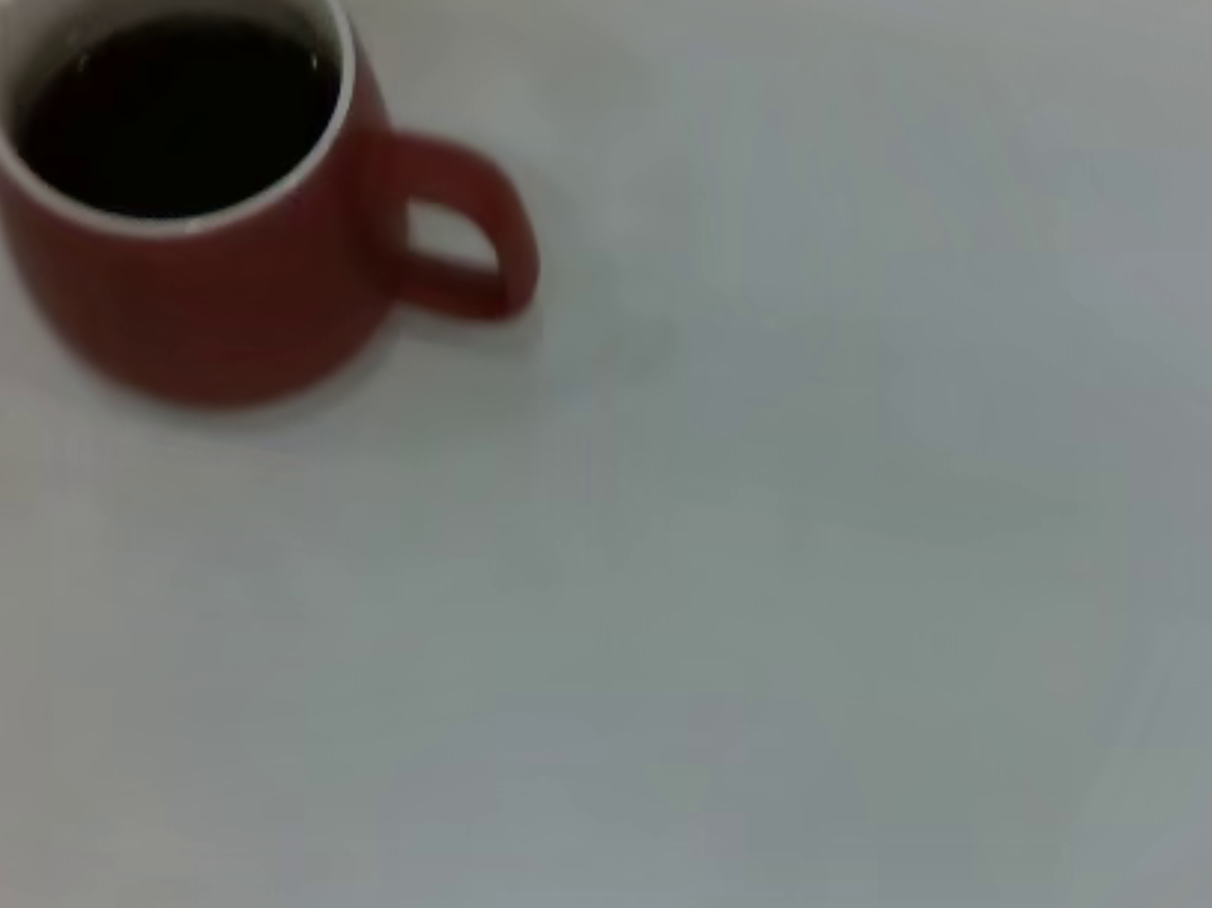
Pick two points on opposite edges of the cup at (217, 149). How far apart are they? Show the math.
Physical size ≈ 8.8 cm
Edge pixels: (0, 226), (377, 94)
Size in pixels = √((377 - 0)² + (226 - 94)²) = 399 px
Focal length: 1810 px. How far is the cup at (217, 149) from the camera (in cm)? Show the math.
Depth = focal length · physical size / size in pixels = 1810 · 8.8 / 399 = 39.9 cm
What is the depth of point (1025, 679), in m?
0.453
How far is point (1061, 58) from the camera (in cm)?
51.2
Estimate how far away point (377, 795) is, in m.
0.427
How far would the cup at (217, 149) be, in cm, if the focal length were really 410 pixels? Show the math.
Depth = focal length · physical size / size in pixels = 410 · 8.8 / 399 = 9.0 cm
